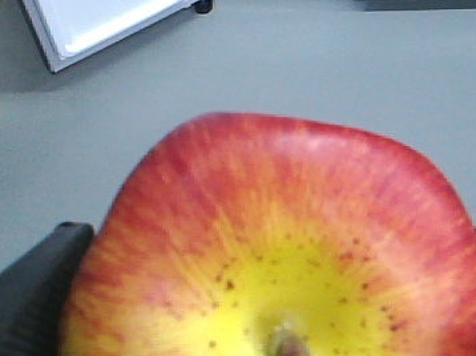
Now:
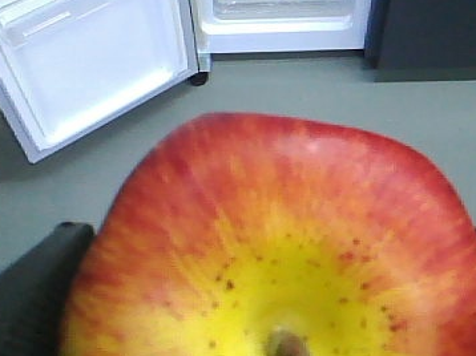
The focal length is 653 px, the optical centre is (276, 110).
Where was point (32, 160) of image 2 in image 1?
[54, 69]
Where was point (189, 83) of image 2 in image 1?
[195, 10]
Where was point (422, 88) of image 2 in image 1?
[408, 15]
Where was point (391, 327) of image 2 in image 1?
moved
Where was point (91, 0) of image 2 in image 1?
out of view
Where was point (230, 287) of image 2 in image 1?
moved
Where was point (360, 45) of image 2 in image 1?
out of view
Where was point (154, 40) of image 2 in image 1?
out of view
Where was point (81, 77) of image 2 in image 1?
out of view
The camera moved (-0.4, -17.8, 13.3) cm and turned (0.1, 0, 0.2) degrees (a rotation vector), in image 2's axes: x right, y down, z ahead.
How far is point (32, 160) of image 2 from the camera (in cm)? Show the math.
In image 1: (54, 69)
Lens distortion: small
Corrected for the turn = (54, 69) rotated by (-0.1, 0, -0.2) degrees = (54, 71)
Parallax in y = 71 − 160 = -89 px
Pixels from centre = 71 − 110 = -39 px
Depth = (focal length × move down − pixels from centre × move ahead) ÷ parallax = (653 × (-17.8) − (-39) × 13.3) ÷ (-89) = (-11623.4 − (-518.7)) ÷ (-89) = -11104.7 ÷ (-89) = 124.8 cm
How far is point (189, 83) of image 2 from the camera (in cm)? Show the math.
In image 1: (195, 10)
Lens distortion: small
Corrected for the turn = (195, 10) rotated by (-0.1, 0, -0.2) degrees = (195, 11)
Parallax in y = 11 − 83 = -72 px
Pixels from centre = 11 − 110 = -99 px
Depth = (focal length × move down − pixels from centre × move ahead) ÷ parallax = (653 × (-17.8) − (-99) × 13.3) ÷ (-72) = (-11623.4 − (-1316.7)) ÷ (-72) = -10306.7 ÷ (-72) = 143.1 cm
